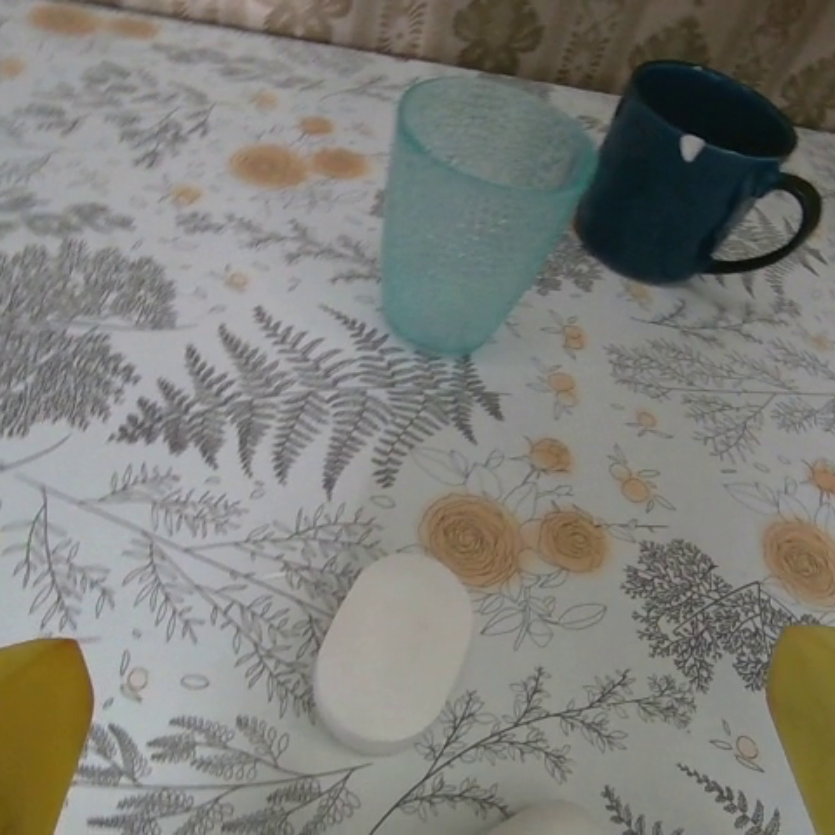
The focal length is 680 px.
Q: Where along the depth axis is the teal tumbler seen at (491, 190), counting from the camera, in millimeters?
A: 229 millimeters.
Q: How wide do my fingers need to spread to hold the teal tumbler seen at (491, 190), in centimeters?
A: 6.7 centimeters.
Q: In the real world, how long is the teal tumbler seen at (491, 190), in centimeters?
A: 11.2 centimeters.
